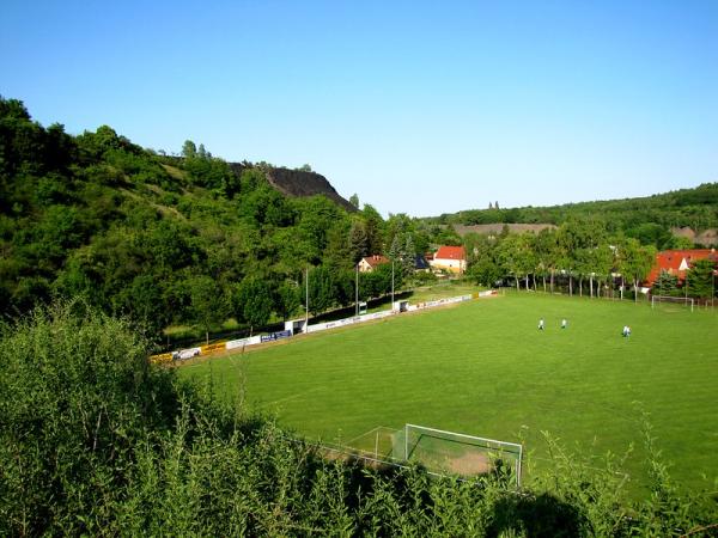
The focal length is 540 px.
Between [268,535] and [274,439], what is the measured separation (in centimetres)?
299

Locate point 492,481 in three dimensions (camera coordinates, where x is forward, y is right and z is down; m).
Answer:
(9.60, 2.38, 3.79)

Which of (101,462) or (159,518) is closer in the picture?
(159,518)

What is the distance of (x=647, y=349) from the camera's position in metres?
41.8

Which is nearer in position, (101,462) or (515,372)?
(101,462)

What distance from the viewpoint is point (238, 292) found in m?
51.0

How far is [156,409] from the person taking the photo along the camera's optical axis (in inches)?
529

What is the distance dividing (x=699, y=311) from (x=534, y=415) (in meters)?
47.5

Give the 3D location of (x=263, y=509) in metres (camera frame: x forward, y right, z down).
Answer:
(8.60, -1.52, 3.86)

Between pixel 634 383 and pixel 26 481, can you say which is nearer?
pixel 26 481

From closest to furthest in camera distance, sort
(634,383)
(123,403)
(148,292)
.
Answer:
(123,403), (634,383), (148,292)

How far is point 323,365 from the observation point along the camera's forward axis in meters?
38.9

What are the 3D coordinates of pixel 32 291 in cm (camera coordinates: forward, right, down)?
(4509, -2734, 186)

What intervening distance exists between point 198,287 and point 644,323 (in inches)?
1735

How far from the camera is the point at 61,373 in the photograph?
552 inches

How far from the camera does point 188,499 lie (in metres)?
8.70

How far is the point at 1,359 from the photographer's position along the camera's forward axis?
1558cm

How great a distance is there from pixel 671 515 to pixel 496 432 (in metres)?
17.0

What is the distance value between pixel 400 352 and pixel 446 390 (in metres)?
11.5

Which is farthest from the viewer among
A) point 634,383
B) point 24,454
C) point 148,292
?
point 148,292

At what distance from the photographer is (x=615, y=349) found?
4231 centimetres

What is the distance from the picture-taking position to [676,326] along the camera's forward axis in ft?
171

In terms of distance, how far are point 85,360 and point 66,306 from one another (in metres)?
4.99
